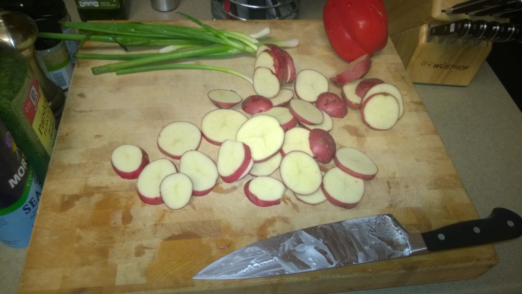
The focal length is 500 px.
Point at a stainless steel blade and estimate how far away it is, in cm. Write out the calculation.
Pixel: (318, 249)
Edge pixels: (194, 275), (419, 235)
Size in pixels = sqrt((419 - 194)**2 + (275 - 235)**2) = 229 px
Actual size ~ 20.6 cm
Depth = focal length * actual size / size in pixels = 500 * 20.6 / 229 = 45.0 cm
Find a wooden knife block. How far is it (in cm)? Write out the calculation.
Pixel: (439, 57)
Edge pixels: (395, 47), (480, 65)
Size in pixels = sqrt((480 - 395)**2 + (65 - 47)**2) = 87 px
Actual size ~ 11.2 cm
Depth = focal length * actual size / size in pixels = 500 * 11.2 / 87 = 64.4 cm
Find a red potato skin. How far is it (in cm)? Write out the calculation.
Pixel: (353, 71)
Edge pixels: (333, 82), (371, 59)
Size in pixels = sqrt((371 - 333)**2 + (82 - 59)**2) = 44 px
Actual size ~ 5.1 cm
Depth = focal length * actual size / size in pixels = 500 * 5.1 / 44 = 58.0 cm
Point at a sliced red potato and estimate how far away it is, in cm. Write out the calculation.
Pixel: (261, 137)
Edge pixels: (245, 121), (278, 151)
Size in pixels = sqrt((278 - 245)**2 + (151 - 121)**2) = 45 px
Actual size ~ 4.6 cm
Depth = focal length * actual size / size in pixels = 500 * 4.6 / 45 = 51.1 cm
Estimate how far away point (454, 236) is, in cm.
45.3
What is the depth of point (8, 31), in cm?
49.0
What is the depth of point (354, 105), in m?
0.573
